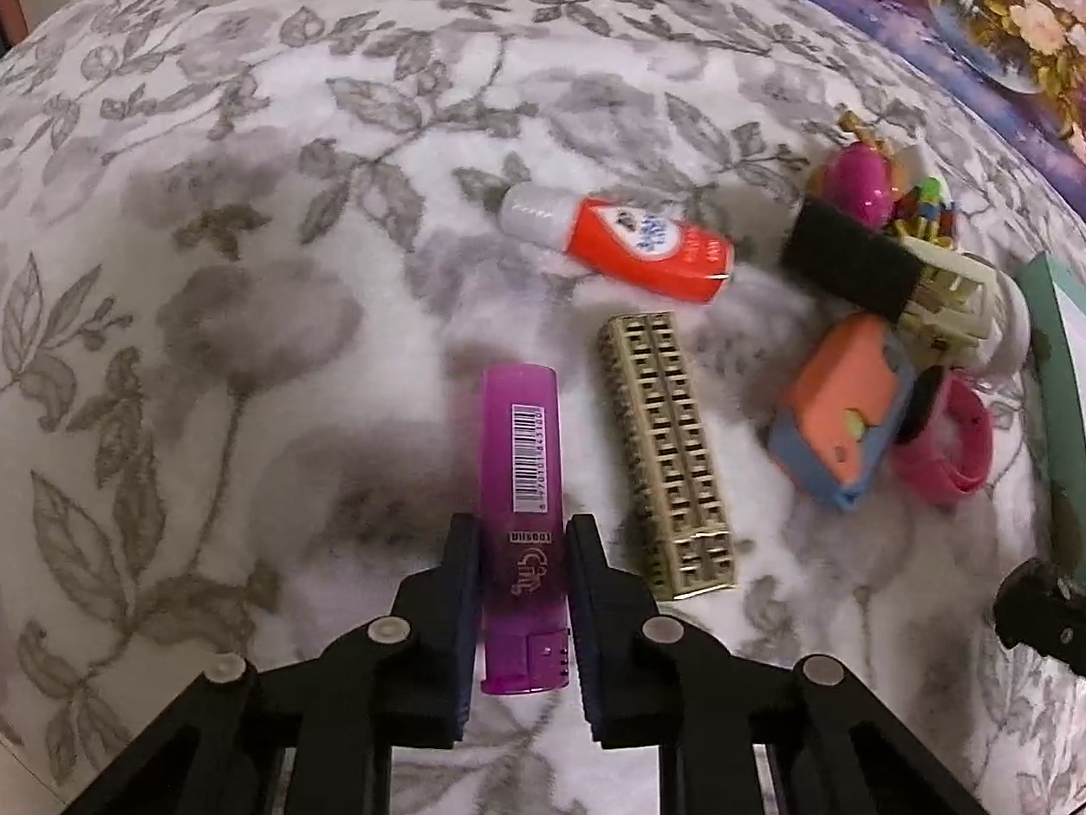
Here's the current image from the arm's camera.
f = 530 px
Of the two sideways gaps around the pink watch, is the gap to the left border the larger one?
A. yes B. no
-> A
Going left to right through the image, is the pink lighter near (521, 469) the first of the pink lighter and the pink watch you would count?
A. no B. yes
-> B
